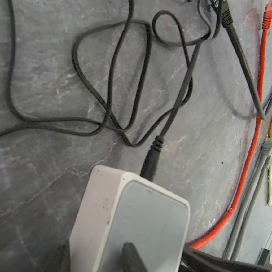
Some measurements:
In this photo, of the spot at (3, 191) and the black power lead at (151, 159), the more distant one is the black power lead at (151, 159).
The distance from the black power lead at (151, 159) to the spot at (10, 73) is 8.0 centimeters.
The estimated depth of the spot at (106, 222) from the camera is 8.7 centimeters.
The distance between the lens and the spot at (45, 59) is 8.3 centimeters.
